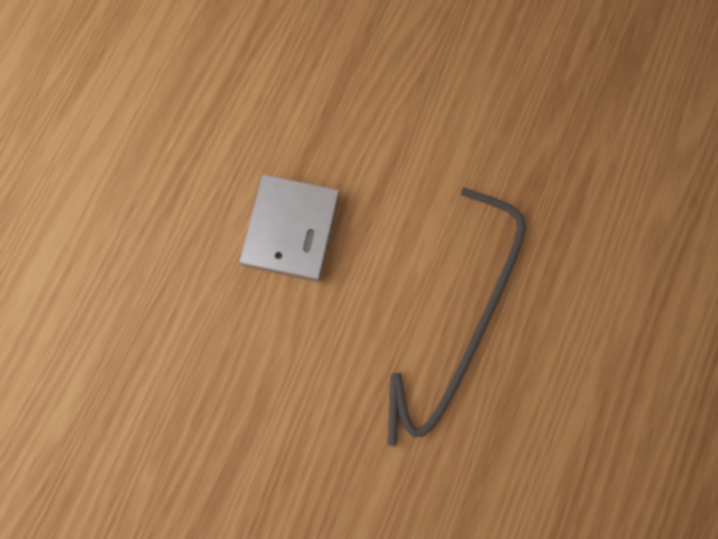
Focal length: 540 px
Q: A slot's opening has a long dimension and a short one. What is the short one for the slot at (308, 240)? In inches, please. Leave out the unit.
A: 0.2
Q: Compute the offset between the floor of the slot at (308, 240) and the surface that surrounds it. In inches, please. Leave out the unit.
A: 0.2
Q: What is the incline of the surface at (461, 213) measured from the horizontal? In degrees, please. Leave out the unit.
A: 0
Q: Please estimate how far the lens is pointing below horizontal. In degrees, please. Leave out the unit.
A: 79
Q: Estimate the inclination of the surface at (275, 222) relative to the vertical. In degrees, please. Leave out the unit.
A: 90
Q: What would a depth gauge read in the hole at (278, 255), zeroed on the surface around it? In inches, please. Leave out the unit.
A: 0.4
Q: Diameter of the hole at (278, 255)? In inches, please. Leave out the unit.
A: 0.2
